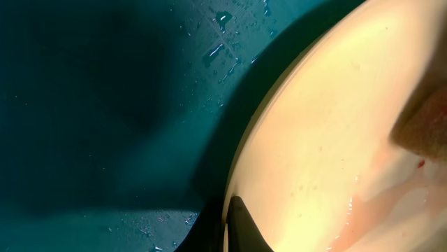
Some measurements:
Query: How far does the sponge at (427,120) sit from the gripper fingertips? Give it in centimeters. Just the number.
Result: 11
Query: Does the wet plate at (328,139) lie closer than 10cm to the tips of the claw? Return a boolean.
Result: True
